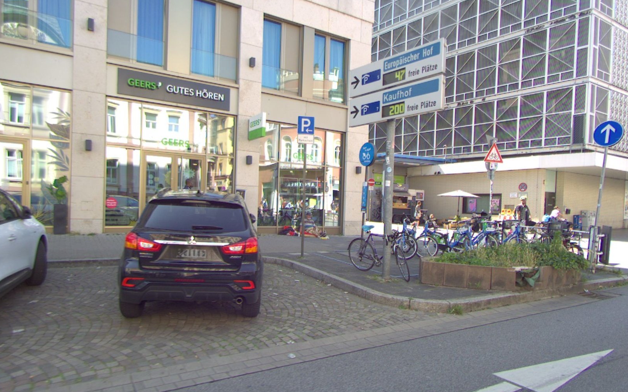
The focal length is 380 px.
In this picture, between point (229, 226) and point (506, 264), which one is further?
point (506, 264)

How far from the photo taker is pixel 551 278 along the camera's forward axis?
25.0ft

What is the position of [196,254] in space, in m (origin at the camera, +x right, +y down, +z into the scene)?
(-1.39, 0.66, 4.47)

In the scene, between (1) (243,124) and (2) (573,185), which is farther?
(2) (573,185)

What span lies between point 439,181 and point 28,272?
2955cm

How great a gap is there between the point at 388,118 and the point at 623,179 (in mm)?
33371

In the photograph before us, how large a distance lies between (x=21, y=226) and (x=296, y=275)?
4.71 meters

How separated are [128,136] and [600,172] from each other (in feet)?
123

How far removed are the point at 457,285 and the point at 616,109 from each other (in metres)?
29.5

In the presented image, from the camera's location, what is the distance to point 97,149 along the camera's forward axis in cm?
1094

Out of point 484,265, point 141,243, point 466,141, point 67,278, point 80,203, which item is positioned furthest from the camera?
point 466,141

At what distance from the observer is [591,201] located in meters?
29.0

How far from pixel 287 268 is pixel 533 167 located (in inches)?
889

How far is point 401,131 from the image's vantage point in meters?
36.4

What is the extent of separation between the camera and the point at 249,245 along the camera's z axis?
4739 millimetres

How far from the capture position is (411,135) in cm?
3569

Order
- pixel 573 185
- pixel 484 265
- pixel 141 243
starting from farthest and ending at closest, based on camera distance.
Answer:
pixel 573 185, pixel 484 265, pixel 141 243

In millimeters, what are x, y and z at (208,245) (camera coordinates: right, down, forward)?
(-1242, 562, 4415)

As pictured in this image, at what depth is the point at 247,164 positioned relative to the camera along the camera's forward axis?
13550 mm

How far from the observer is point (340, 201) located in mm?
16103

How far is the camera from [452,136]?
33.0 meters

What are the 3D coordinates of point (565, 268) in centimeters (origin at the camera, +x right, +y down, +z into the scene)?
(496, 138, 785)

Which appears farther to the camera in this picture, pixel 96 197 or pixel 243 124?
pixel 243 124
